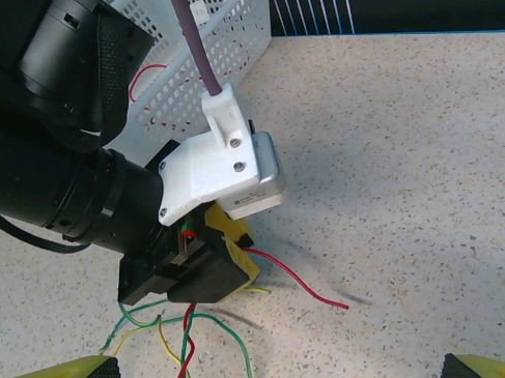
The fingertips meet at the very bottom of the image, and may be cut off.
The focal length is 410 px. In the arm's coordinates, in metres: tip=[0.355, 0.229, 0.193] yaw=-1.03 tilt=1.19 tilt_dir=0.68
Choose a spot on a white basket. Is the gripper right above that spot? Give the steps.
White basket: pixel (165, 112)
Going straight down, the gripper lands: below the image
Gap right in the image ≈ -0.153 m
Gap up in the image ≈ 0.320 m
Image right, in the arm's axes = (cos(yaw), sin(yaw)) = (cos(-1.03), sin(-1.03)) = (0.515, -0.857)
Image up, in the arm's axes = (-sin(yaw), cos(yaw)) = (0.857, 0.515)
Move = gap right * image right + gap up * image up = -0.153 * (0.515, -0.857) + 0.320 * (0.857, 0.515) = (0.195, 0.296) m
Target = tip + move = (0.355, 0.229) + (0.195, 0.296) = (0.550, 0.525) m
Length of the move = sqrt(0.195^2 + 0.296^2) = 0.354 m
Lined up (within 0.02 m)? 0.354 >= 0.02, so no
